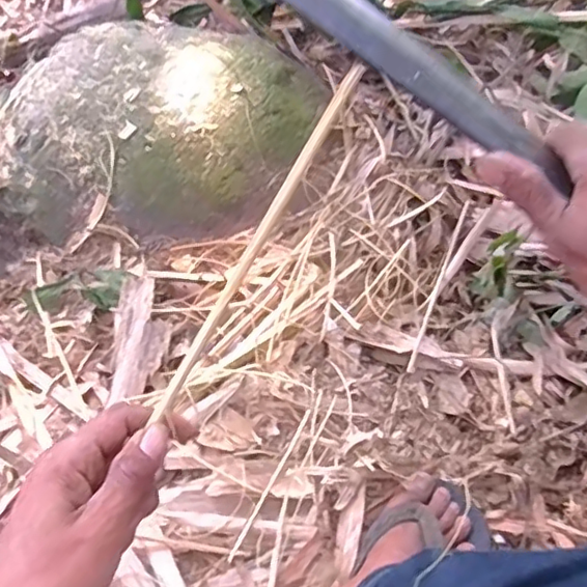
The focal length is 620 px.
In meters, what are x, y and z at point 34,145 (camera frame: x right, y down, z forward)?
(-0.341, -0.194, 0.821)

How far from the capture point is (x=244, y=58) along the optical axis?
2.847 feet

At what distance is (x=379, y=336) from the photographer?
75.9 cm

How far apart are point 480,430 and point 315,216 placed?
0.350 m

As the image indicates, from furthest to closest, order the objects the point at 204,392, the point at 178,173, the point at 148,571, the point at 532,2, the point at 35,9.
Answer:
the point at 35,9 → the point at 532,2 → the point at 178,173 → the point at 204,392 → the point at 148,571

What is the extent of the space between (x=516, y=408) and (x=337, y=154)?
0.422 metres

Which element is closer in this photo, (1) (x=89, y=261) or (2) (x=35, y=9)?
(1) (x=89, y=261)

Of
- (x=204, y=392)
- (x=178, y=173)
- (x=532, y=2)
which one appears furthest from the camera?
(x=532, y=2)

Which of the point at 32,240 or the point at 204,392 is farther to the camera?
the point at 32,240

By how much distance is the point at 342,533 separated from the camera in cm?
61.9

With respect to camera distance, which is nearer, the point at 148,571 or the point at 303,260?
the point at 148,571

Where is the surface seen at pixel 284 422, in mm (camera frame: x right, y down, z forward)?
(-10, 146, 704)

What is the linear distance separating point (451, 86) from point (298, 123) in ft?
1.737

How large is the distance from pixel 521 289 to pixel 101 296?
536 mm

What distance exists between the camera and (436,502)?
0.627 m

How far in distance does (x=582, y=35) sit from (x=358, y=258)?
20.88 inches

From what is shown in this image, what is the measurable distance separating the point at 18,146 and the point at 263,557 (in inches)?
23.66

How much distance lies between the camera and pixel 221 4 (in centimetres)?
106.9

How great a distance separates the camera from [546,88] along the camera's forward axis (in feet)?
3.379

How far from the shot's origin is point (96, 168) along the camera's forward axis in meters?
0.825

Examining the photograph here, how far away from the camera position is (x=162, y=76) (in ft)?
2.766

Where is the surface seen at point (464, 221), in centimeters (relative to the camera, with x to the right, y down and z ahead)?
(23.7, -10.0, 86.7)

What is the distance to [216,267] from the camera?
832 mm
